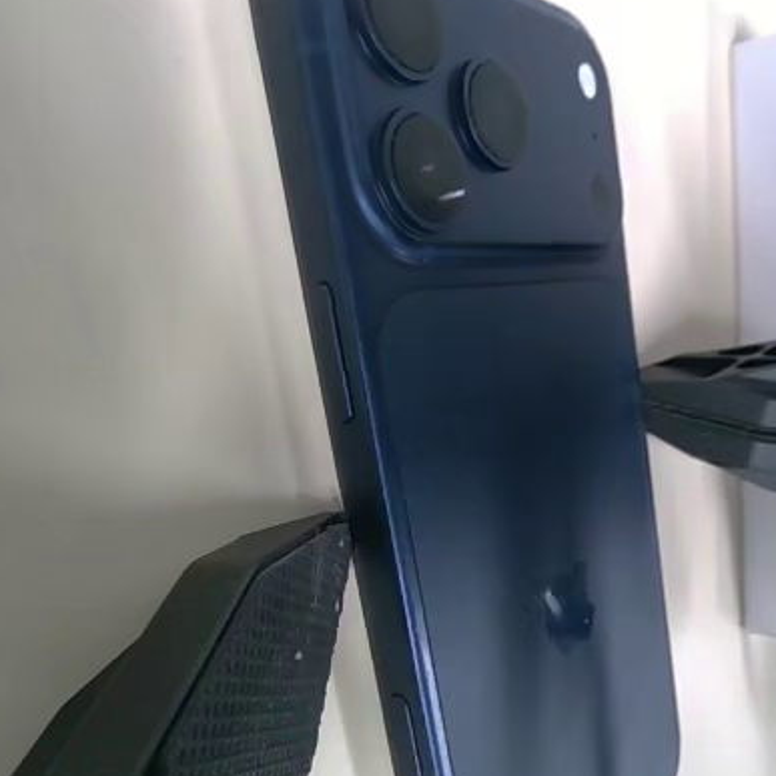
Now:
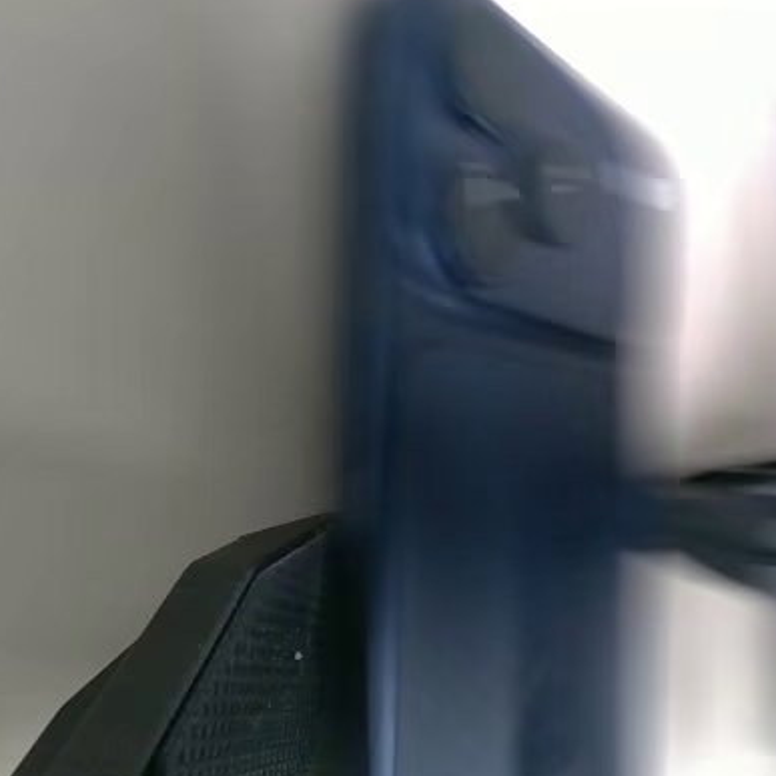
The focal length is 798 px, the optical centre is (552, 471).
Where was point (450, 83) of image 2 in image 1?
moved
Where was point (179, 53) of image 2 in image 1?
out of view
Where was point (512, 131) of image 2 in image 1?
moved
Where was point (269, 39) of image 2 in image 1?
out of view
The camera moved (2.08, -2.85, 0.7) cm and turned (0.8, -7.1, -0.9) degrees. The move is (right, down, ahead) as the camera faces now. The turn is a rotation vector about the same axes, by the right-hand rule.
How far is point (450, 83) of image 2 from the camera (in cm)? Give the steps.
Match in image 1: it moved, so can't triangulate
Depth by eye ≈ 10.1 cm
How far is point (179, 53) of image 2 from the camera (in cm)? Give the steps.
Match in image 1: out of view, so can't triangulate
Depth by eye ≈ 8.8 cm
